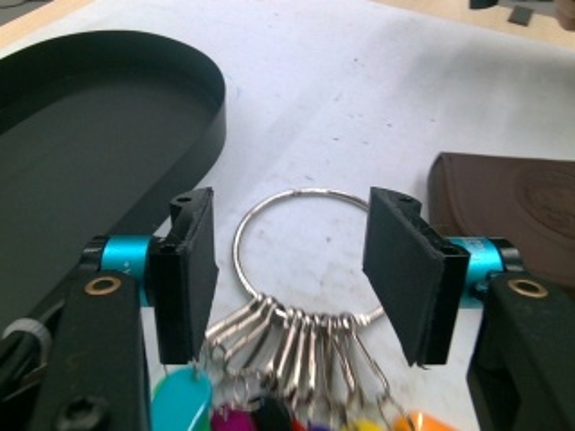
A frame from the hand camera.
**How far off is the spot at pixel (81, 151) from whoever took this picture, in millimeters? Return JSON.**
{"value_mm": 232}

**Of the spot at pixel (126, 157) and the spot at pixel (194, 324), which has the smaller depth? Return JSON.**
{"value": "spot at pixel (194, 324)"}

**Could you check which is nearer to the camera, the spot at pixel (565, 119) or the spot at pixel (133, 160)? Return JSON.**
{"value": "spot at pixel (133, 160)"}

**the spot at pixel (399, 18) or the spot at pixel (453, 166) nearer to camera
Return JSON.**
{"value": "spot at pixel (453, 166)"}

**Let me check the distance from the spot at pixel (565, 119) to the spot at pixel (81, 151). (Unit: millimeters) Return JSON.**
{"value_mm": 334}

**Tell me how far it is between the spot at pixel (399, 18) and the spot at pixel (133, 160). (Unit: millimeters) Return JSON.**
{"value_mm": 295}

